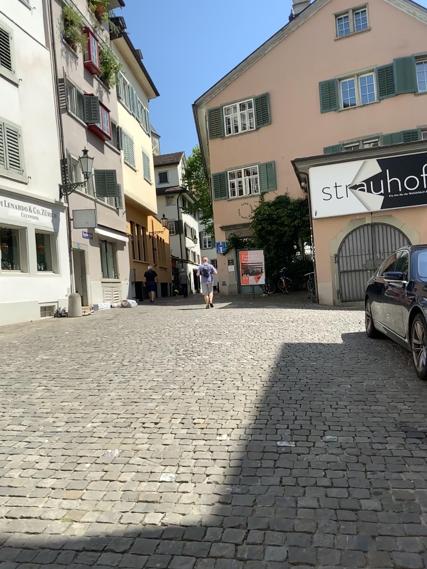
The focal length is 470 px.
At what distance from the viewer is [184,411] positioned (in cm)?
407

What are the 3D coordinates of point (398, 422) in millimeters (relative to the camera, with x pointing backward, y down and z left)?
(-3547, 1043, -1373)

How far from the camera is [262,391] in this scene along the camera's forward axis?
4574 mm

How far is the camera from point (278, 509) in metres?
2.42

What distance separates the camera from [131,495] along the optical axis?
2.61 m

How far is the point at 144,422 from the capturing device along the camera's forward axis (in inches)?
150

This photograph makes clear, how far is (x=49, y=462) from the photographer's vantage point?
3.16 meters

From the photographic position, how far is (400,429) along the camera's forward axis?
341 centimetres

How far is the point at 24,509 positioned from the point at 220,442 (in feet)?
4.30

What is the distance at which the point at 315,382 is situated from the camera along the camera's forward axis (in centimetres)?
477

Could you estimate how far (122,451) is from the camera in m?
3.23

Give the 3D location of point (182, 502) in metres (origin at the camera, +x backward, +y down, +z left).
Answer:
(-2.52, 1.17, 0.17)

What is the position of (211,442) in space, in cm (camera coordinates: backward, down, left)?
(-332, 112, 2)

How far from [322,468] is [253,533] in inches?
30.0
